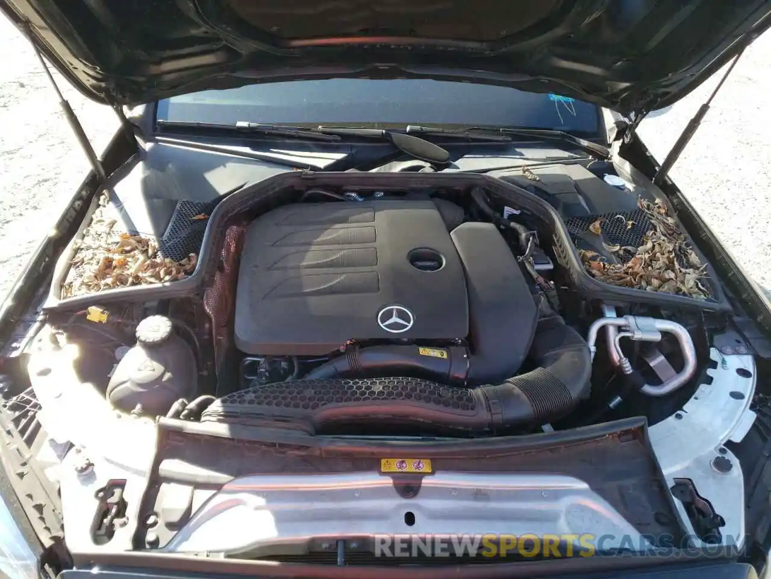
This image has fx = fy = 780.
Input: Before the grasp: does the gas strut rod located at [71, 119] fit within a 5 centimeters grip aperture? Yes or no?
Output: Yes.
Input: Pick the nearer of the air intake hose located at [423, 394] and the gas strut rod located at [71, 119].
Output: The nearer to the camera, of the air intake hose located at [423, 394] and the gas strut rod located at [71, 119], is the air intake hose.
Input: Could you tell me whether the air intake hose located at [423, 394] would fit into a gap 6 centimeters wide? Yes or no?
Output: No.
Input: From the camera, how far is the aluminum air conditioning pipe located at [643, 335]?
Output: In this image, the depth of the aluminum air conditioning pipe located at [643, 335] is roughly 154 centimeters.
